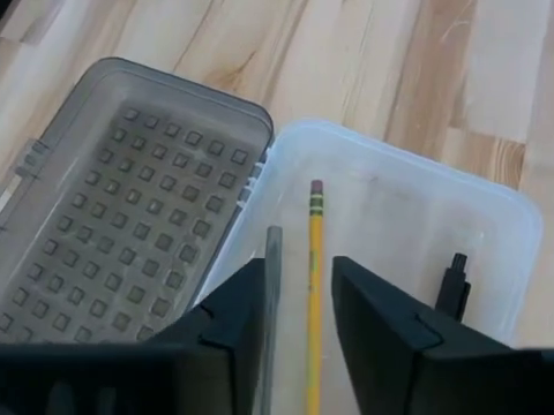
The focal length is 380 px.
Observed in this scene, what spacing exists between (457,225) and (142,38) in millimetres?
252

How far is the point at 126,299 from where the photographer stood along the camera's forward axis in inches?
8.33

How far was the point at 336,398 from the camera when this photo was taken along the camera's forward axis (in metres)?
0.186

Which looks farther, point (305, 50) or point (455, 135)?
point (305, 50)

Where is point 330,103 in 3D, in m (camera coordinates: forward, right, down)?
(0.242, 0.034, -0.067)

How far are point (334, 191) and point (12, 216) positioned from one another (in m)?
0.192

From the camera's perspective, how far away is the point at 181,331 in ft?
0.207

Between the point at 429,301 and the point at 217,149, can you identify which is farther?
the point at 217,149

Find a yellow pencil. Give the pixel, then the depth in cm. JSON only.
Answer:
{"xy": [315, 287], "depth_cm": 20.1}

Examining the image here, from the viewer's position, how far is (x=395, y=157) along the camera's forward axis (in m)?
0.187

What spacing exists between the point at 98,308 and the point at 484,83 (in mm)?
269

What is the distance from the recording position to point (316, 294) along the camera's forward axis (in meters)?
0.200

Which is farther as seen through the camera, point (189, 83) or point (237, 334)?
point (189, 83)

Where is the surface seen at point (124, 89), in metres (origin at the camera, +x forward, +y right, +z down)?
(0.246, -0.102, -0.079)

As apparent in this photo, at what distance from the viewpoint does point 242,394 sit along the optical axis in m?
0.069

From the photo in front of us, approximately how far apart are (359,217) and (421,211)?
0.111ft

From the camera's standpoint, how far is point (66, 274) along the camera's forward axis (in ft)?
0.722

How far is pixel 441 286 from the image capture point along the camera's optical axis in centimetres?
19.3
